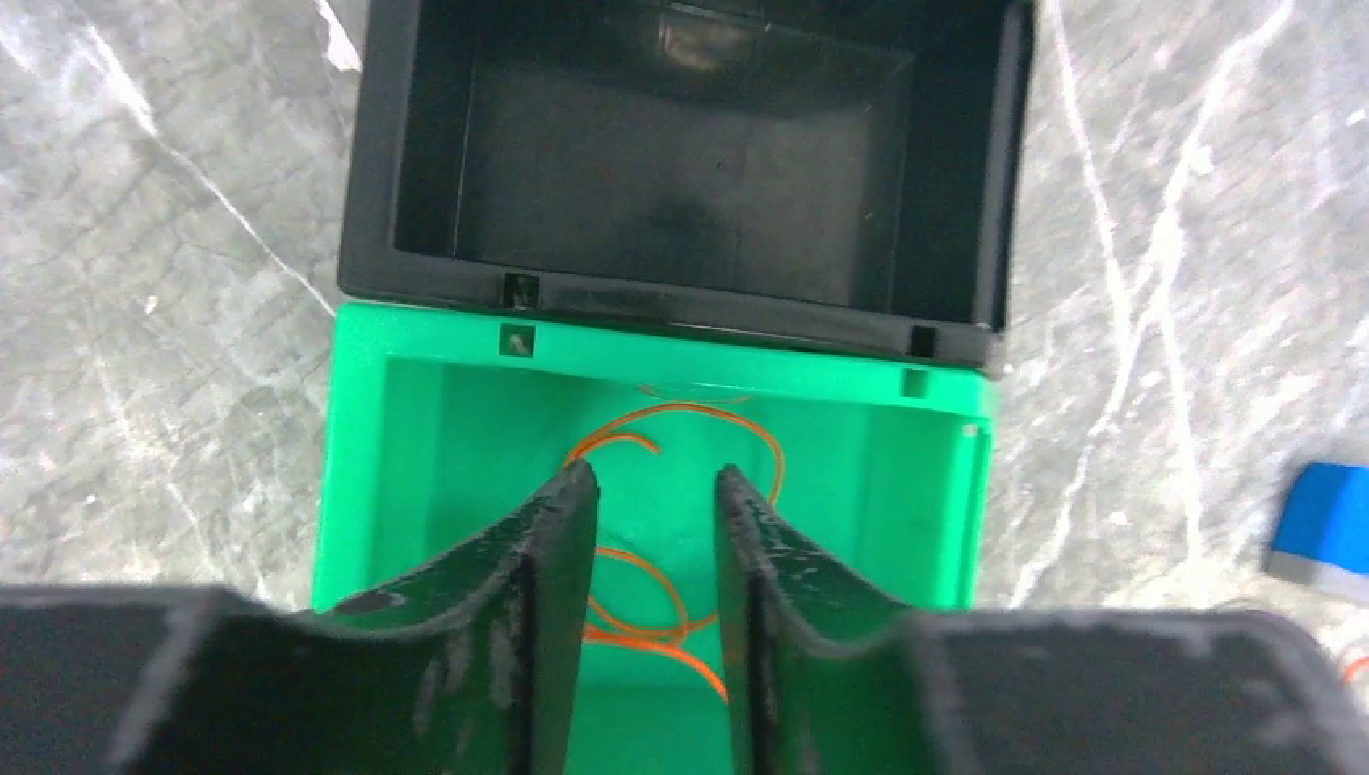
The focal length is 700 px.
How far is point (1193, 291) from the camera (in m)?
0.27
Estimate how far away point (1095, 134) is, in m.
0.26
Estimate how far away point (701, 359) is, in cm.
14.9
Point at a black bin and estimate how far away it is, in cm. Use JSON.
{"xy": [711, 165], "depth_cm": 22.6}
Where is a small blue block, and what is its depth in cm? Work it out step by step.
Location: (1319, 556)
Edge pixels: (1316, 587), (1350, 467)
Size in pixels = sqrt((1350 - 1316)**2 + (587 - 467)**2) = 125 px
True size ~ 4.8 cm
Depth = focal length * true size / size in pixels = 700 * 4.8 / 125 = 26.9 cm
